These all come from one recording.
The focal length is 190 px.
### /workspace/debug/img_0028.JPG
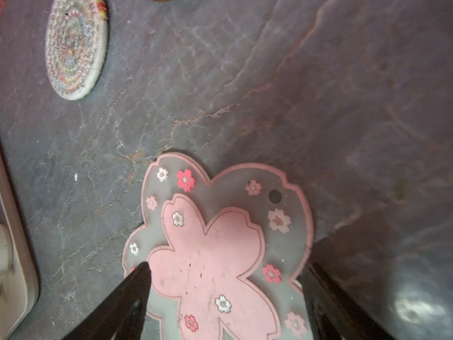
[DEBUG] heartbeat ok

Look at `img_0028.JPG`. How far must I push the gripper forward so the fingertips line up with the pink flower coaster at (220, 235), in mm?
Approx. 25 millimetres.
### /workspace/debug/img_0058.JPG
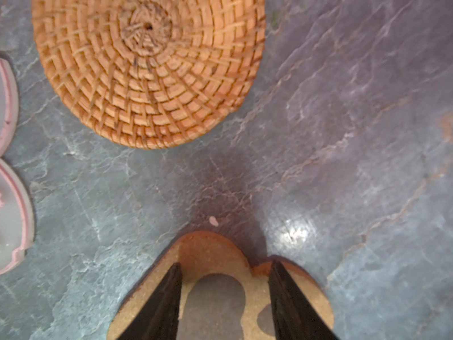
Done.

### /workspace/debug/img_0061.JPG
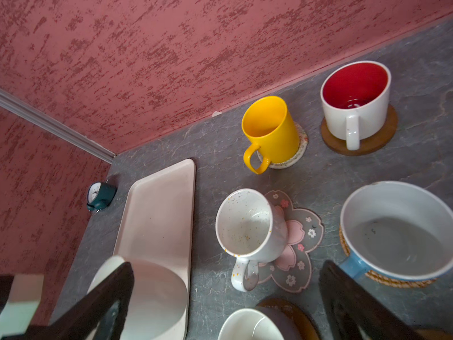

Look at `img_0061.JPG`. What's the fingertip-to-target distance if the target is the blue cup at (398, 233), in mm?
Approx. 274 millimetres.
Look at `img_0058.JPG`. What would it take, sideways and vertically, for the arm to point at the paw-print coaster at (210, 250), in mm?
Left by 5 millimetres / up by 9 millimetres.
